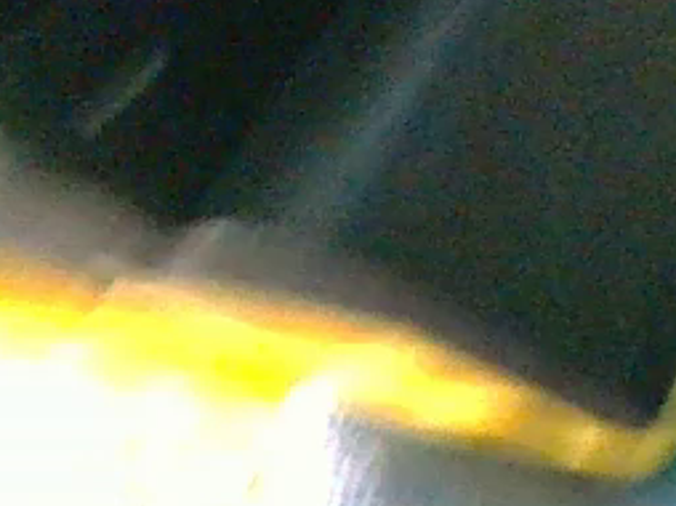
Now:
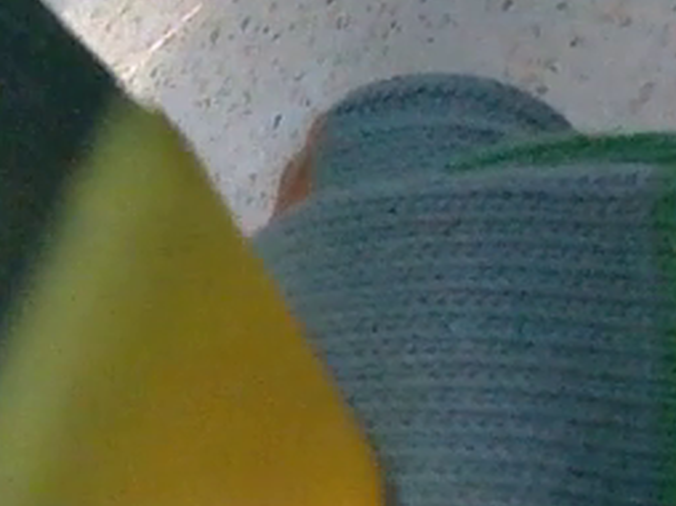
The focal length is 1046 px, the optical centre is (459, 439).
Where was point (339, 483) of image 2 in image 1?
moved
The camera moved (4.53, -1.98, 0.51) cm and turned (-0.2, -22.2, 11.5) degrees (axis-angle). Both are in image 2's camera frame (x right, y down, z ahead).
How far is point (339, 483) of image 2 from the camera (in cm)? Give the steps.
Match in image 1: it moved, so can't triangulate
Depth ~ 7.5 cm
